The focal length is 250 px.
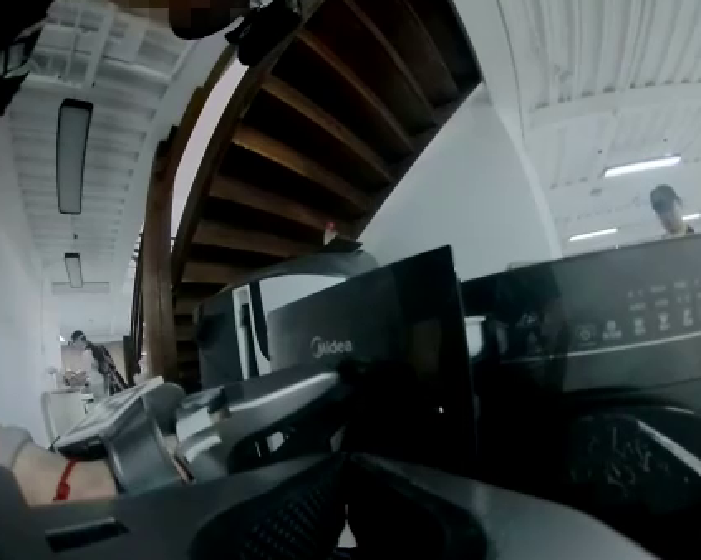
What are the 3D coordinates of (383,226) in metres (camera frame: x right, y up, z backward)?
(0.264, 0.437, -2.027)

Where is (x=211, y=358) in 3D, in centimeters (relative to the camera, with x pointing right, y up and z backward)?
(-47.2, -25.0, -74.6)

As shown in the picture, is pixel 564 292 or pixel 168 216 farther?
pixel 168 216

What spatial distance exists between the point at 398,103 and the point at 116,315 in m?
6.492

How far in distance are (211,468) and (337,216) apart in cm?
200.9

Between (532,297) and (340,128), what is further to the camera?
(340,128)

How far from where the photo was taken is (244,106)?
101.5 cm

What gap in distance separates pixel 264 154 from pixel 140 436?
140.1 cm

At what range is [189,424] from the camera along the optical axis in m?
0.110

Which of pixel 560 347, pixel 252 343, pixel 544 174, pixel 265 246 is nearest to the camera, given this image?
pixel 560 347

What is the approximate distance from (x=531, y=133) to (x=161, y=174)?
330.8 centimetres

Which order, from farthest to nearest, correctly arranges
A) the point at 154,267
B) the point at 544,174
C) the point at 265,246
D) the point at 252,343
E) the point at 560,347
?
the point at 544,174
the point at 265,246
the point at 154,267
the point at 252,343
the point at 560,347

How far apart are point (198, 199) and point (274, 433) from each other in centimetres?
137.5

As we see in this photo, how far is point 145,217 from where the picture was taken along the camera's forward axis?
4.550ft

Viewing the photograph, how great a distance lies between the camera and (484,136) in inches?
66.77

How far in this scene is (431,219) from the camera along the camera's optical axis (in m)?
1.838

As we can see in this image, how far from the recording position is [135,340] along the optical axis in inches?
75.19

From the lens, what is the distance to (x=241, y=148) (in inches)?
45.21

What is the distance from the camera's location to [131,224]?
238.7 cm

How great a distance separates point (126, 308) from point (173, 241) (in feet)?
15.812

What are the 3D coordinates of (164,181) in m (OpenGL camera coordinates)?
(-1.200, 0.695, -1.424)

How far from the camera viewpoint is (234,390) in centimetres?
13.1
